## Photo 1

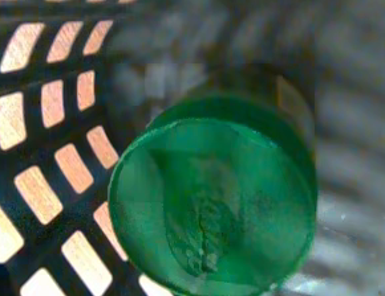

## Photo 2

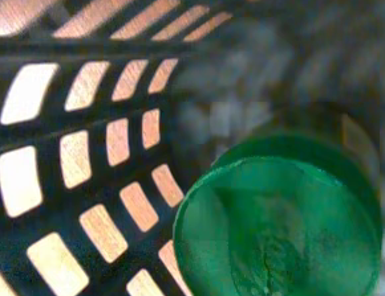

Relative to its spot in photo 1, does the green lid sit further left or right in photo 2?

Right.

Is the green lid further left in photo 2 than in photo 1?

No.

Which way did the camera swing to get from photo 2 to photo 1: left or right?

Right.

